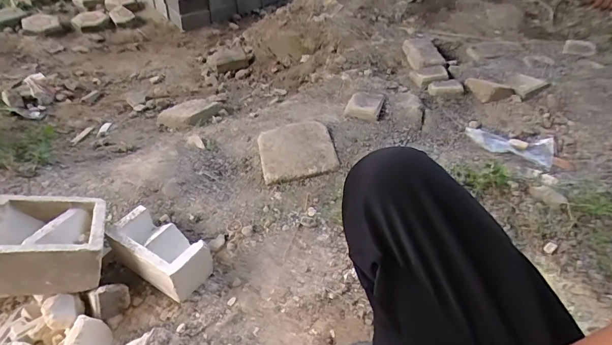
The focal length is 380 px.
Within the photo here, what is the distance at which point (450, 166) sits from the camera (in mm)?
1015

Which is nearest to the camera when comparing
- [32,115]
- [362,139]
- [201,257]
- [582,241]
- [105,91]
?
[201,257]

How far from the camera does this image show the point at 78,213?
0.819 meters

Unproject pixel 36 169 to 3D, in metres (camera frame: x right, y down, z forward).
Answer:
(-0.774, -0.009, 1.089)

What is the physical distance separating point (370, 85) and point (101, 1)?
196.4 cm

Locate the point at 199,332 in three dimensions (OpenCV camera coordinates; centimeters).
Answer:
(-20.6, 30.9, 73.5)

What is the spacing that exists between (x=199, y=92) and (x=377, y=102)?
94.9 centimetres

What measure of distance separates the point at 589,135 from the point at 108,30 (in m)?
2.397

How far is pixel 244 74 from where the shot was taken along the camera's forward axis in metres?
1.823

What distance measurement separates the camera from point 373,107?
115.3 cm

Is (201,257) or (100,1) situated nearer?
(201,257)

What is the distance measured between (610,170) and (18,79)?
2.399 m

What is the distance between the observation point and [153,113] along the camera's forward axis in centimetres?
166.0

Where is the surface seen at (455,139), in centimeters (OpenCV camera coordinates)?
(44.8, -10.0, 113.5)

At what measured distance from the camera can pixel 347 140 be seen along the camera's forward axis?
3.501 feet

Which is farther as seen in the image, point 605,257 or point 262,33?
point 262,33

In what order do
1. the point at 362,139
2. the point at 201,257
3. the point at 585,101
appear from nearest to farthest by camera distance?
1. the point at 201,257
2. the point at 362,139
3. the point at 585,101

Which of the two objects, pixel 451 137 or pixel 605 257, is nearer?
pixel 605 257

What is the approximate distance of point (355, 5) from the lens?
166.8 centimetres

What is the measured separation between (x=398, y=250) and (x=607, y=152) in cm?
103.9

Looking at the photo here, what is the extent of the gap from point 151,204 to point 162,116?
684 mm

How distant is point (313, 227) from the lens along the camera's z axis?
0.898 m

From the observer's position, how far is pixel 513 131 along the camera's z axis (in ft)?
3.907
